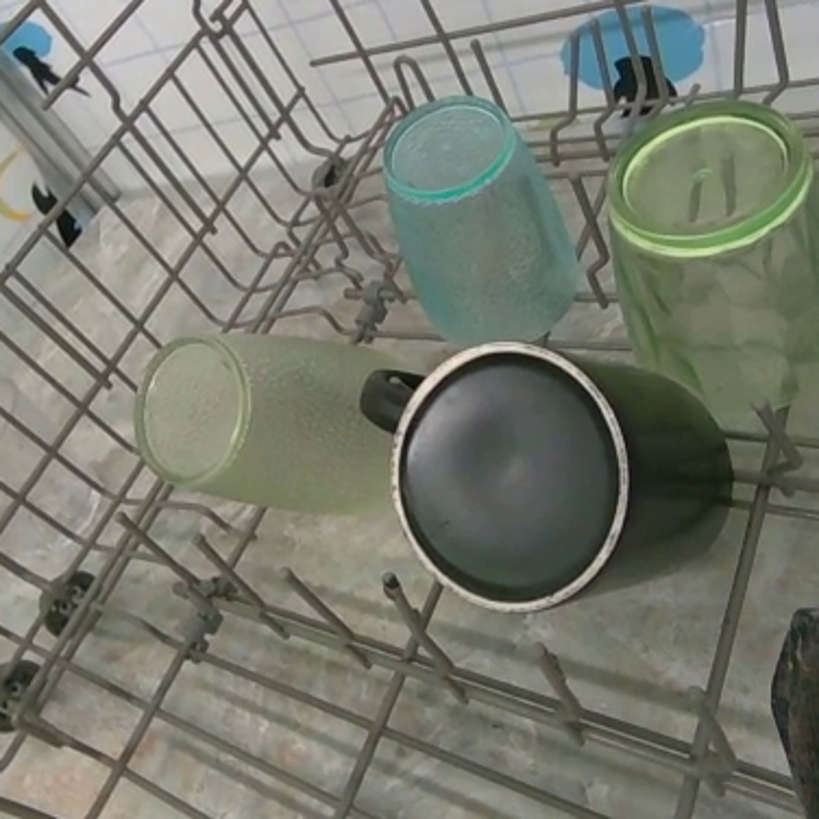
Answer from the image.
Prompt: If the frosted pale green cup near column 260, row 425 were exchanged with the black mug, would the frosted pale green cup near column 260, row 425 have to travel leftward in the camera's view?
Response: no

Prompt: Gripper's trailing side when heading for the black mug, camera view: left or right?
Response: left

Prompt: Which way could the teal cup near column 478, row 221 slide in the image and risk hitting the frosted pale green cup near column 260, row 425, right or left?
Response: left

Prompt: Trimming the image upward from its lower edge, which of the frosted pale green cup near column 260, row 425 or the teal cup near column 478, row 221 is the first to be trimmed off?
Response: the frosted pale green cup

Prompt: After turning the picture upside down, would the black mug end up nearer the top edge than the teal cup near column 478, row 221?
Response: yes

